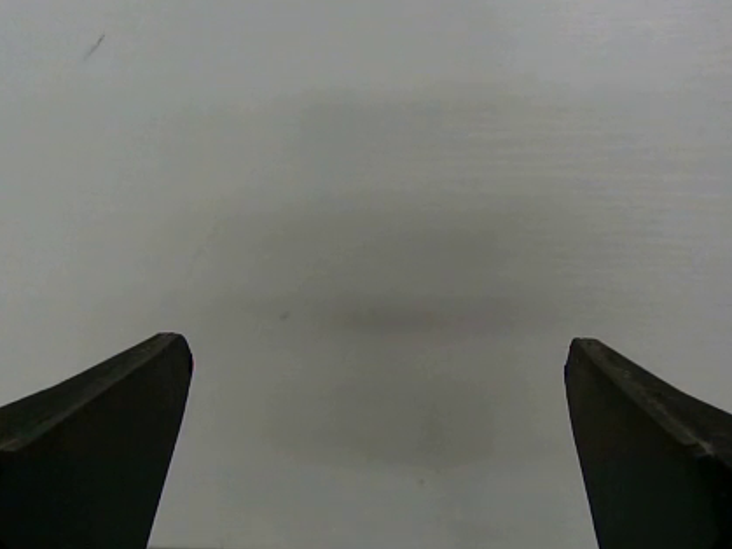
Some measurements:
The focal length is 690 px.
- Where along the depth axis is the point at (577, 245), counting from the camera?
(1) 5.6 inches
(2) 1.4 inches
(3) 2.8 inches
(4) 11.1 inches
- 4
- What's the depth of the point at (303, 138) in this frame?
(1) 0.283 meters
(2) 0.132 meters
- 1
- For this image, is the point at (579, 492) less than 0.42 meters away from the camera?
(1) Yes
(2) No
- 1
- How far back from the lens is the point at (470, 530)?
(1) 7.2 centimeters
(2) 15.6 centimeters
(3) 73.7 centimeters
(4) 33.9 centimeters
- 4
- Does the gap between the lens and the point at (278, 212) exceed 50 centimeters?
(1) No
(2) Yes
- 1
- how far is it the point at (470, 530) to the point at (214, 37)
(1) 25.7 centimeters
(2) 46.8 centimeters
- 1
